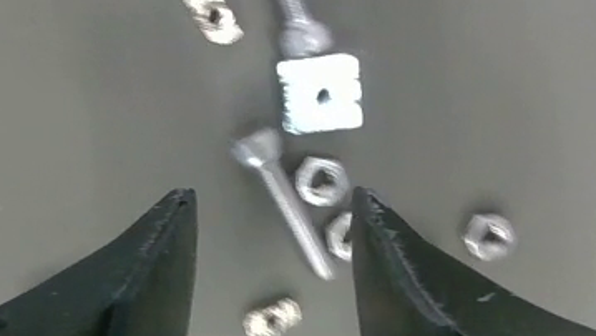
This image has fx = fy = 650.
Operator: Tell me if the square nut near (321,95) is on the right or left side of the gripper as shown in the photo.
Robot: right
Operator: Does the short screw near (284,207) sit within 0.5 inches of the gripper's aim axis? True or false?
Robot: False
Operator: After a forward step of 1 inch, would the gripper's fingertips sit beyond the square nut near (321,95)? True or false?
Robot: False
